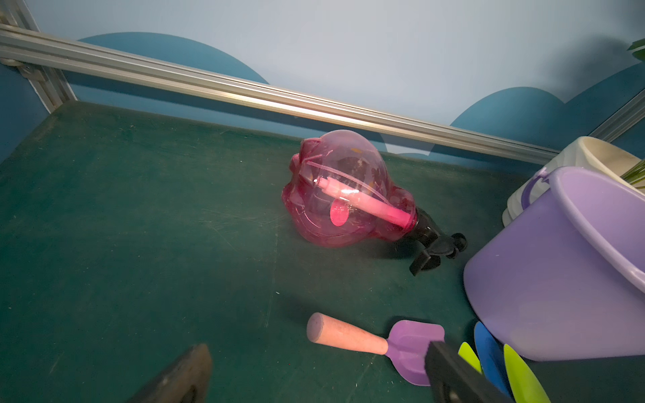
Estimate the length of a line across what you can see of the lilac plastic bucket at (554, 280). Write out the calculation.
Actual size: about 21.2 cm
Edges: (554, 170), (554, 360)
Apparent size = 360 - 170 = 190 px
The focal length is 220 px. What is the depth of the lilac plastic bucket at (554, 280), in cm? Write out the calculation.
Depth = focal length * actual size / apparent size = 220 * 21.2 / 190 = 24.5 cm
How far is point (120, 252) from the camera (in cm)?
25.7
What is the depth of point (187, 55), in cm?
37.7
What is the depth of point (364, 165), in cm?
25.5
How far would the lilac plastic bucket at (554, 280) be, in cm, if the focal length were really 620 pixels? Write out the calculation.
Depth = focal length * actual size / apparent size = 620 * 21.2 / 190 = 69.2 cm
